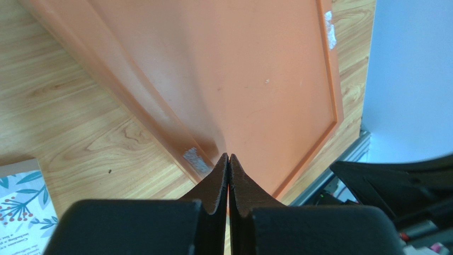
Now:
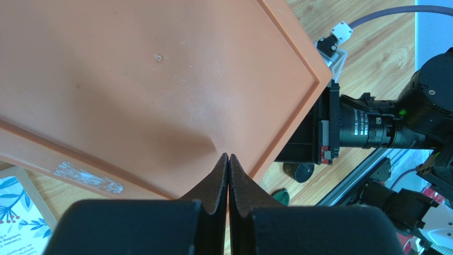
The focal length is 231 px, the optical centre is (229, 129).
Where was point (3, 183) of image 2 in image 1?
[25, 177]
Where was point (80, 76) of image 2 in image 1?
[203, 90]
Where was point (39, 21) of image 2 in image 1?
[192, 42]
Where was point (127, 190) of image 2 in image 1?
hidden
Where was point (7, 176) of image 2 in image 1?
[32, 169]
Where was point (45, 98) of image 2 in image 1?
[177, 105]
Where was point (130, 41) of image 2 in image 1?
[240, 66]
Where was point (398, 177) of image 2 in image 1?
[341, 189]
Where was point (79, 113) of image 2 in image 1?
[194, 120]
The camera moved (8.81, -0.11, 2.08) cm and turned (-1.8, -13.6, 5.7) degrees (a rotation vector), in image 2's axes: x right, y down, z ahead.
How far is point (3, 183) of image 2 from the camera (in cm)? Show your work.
Match in image 1: (25, 177)
Lens distortion: small
With the camera's turn undone = (25, 177) rotated by (1.8, 13.6, -5.7) degrees = (112, 177)
Shift in x = 112 − 3 = 109 px
Pixels from centre = 112 − 229 = -117 px
Depth = (focal length × move right − pixels from centre × move ahead) ÷ shift = (231 × 8.81 − (-117) × 2.08) ÷ 109 = (2035.11 − (-243.36)) ÷ 109 = 2278.47 ÷ 109 = 20.9 cm
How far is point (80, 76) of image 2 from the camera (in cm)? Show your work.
Match in image 1: (203, 90)
Lens distortion: small
With the camera's turn undone = (203, 90) rotated by (1.8, 13.6, -5.7) degrees = (254, 83)
Shift in x = 254 − 80 = 174 px
Pixels from centre = 254 − 229 = 25 px
Depth = (focal length × move right − pixels from centre × move ahead) ÷ shift = (231 × 8.81 − 25 × 2.08) ÷ 174 = (2035.11 − 52) ÷ 174 = 1983.11 ÷ 174 = 11.4 cm
